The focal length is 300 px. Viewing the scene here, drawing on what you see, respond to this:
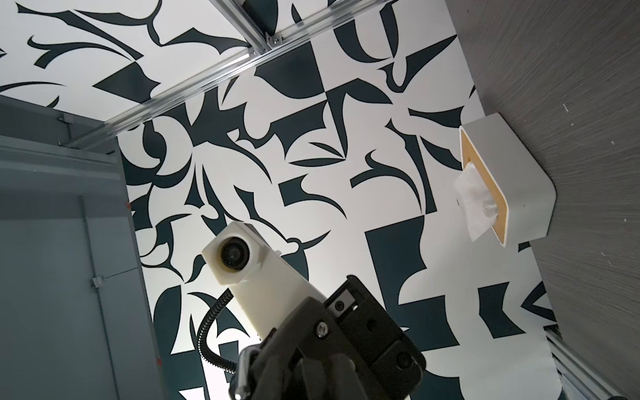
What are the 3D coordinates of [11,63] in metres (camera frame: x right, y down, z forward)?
(-0.604, -0.252, 0.569)

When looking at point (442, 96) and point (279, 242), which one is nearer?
point (442, 96)

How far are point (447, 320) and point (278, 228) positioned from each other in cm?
42.5

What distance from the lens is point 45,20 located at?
510 mm

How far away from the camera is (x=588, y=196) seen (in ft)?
1.12

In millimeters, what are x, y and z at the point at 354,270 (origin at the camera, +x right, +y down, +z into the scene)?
(78, 154, 702)

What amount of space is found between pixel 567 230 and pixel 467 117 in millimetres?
317

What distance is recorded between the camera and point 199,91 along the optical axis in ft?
2.70

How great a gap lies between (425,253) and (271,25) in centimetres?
60.2

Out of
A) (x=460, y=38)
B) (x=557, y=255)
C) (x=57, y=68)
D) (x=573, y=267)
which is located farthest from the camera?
(x=57, y=68)

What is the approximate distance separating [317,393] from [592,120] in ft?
1.20

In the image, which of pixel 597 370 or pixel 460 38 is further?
pixel 460 38

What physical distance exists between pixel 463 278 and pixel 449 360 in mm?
163

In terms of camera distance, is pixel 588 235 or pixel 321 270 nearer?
pixel 588 235

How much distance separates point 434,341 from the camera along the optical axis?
0.66 metres

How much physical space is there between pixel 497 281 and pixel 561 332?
0.410ft

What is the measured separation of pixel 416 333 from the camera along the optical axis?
66.6 cm

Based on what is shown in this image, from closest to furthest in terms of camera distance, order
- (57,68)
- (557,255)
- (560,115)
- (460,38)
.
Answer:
1. (560,115)
2. (557,255)
3. (460,38)
4. (57,68)

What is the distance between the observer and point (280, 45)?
744mm

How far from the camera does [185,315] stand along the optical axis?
80.8cm

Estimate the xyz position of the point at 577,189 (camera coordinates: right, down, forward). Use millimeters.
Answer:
(297, -11, 360)

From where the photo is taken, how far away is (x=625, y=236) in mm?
305

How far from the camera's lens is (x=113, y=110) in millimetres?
830
